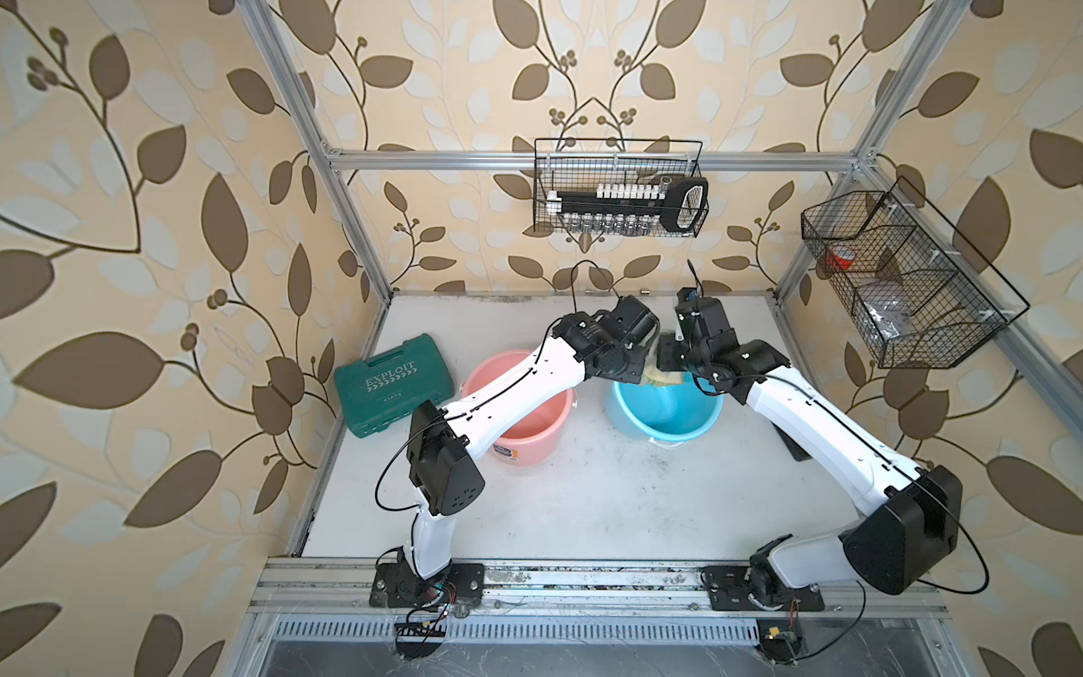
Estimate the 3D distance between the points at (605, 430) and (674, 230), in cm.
47.3
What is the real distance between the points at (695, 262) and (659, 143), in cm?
37.2
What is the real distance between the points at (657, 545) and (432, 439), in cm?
53.3
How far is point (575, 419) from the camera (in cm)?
98.1
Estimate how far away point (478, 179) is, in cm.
98.6
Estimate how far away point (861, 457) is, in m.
0.448
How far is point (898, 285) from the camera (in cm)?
79.2
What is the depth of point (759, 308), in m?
1.208
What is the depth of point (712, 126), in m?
0.885
